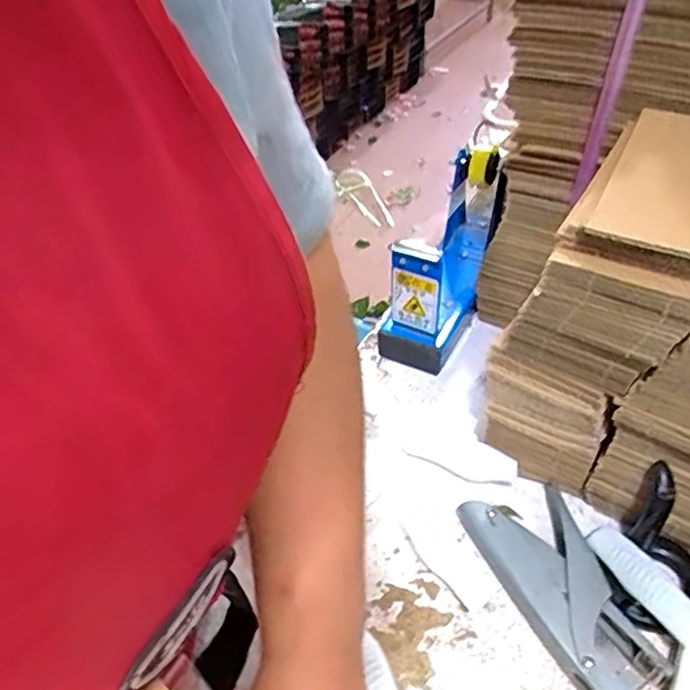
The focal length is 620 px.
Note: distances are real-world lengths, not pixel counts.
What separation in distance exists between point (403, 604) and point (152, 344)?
321mm

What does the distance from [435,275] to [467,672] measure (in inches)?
11.02

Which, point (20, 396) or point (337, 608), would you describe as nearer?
point (20, 396)

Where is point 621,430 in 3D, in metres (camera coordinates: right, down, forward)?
(0.172, 0.054, 0.385)

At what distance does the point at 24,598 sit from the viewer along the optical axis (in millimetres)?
115

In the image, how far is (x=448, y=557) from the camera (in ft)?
1.394

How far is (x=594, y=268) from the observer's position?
0.322m

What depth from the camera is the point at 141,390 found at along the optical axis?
0.139 metres

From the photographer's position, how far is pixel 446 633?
0.386 meters

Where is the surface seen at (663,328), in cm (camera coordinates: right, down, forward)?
(16.2, -0.8, 31.8)

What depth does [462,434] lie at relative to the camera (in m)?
0.493

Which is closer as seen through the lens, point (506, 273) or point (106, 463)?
point (106, 463)

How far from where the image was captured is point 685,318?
307mm

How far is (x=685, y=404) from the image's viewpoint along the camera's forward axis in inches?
13.59

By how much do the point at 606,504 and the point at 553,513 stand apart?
0.036m

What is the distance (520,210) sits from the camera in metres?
0.504

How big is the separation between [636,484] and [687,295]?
15.4 centimetres

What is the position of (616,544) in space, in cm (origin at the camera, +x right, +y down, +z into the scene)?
(18.1, 13.4, 40.7)

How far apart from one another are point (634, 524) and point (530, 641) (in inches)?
4.61

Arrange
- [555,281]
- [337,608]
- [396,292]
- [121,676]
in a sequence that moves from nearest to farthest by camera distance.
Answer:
[121,676], [337,608], [555,281], [396,292]

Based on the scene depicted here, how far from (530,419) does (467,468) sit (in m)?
0.068

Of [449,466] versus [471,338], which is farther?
[471,338]

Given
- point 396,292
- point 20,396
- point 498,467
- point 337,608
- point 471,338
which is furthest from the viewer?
point 471,338
